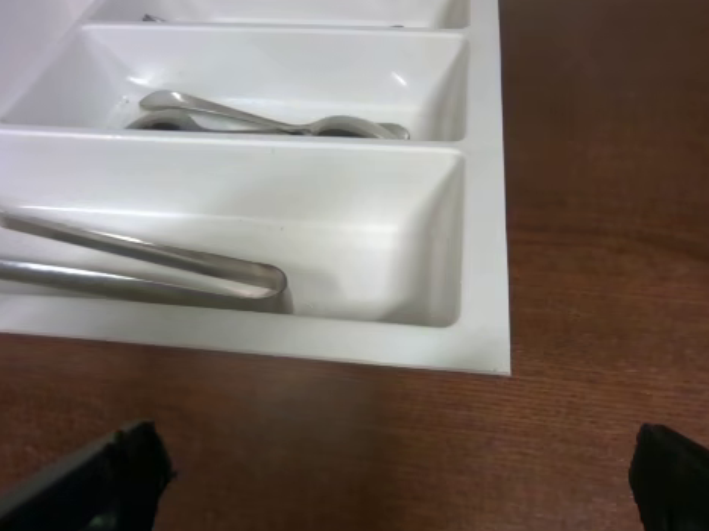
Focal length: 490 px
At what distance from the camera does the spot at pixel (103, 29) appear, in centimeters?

It's roughly 32.0 centimeters from the lens.

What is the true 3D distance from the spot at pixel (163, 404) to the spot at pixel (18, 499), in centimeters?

Roughly 15.8 centimeters in a straight line.

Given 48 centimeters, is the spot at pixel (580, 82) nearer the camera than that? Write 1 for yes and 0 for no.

1

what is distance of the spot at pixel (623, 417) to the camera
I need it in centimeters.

The camera is 19.3 centimeters from the spot at pixel (623, 417).

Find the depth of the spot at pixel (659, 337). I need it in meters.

Maybe 0.211 meters.

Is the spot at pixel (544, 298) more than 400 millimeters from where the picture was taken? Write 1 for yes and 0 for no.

0

